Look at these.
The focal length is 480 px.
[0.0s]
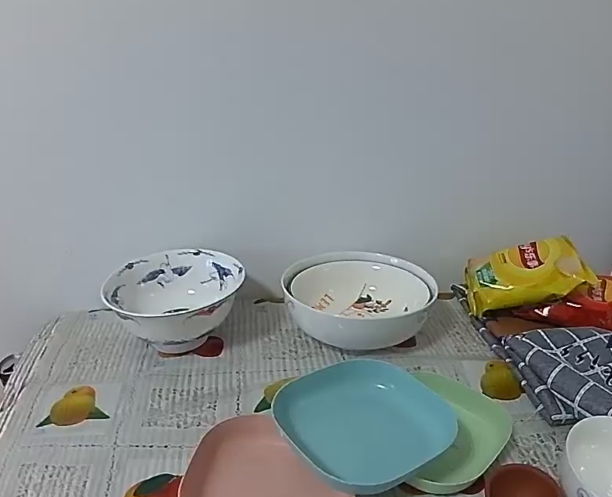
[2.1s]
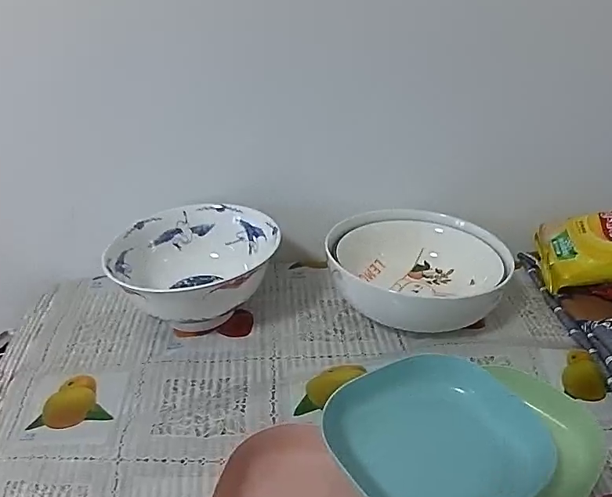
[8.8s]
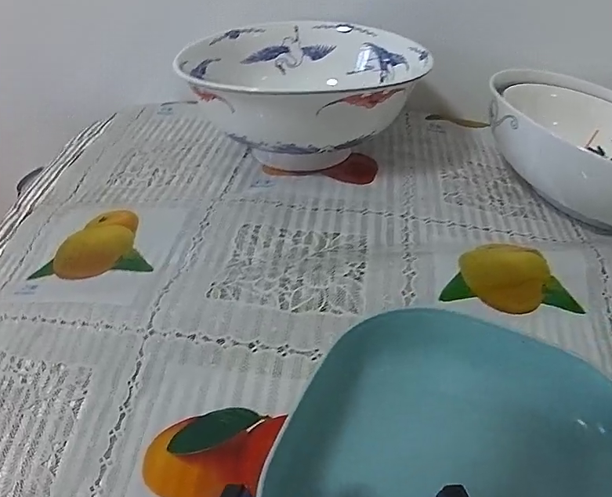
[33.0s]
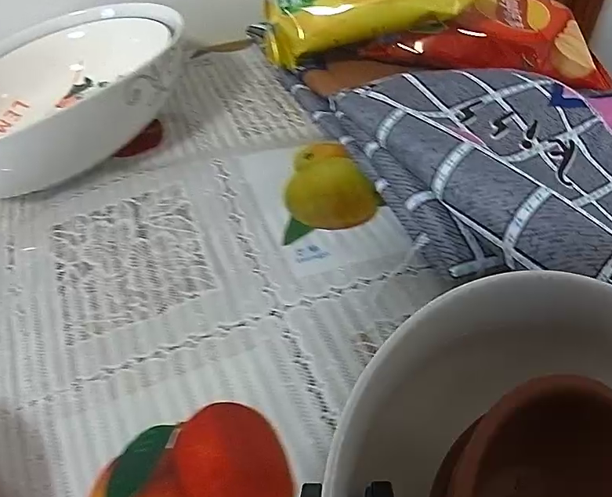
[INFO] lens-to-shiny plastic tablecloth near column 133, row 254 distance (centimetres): 24
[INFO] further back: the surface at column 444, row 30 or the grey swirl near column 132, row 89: surface at column 444, row 30
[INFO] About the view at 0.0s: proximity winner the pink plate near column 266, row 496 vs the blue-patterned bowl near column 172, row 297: pink plate
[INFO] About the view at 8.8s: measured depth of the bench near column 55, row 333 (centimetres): 23
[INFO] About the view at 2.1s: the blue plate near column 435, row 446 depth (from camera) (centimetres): 30
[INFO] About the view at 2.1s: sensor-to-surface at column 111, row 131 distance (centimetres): 52
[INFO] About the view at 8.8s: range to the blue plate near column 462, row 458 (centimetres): 16
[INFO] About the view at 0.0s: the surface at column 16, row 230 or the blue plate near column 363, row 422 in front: blue plate near column 363, row 422
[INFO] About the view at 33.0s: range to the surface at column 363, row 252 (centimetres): 24
